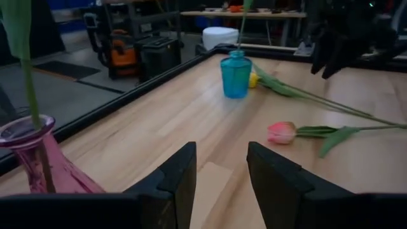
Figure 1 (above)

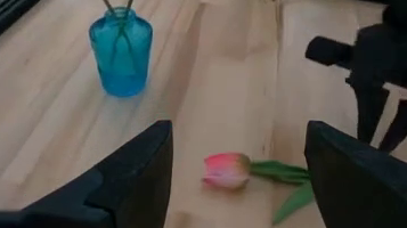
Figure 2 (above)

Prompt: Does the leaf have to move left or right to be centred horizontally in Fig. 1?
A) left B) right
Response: A

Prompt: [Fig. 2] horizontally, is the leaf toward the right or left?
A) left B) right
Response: B

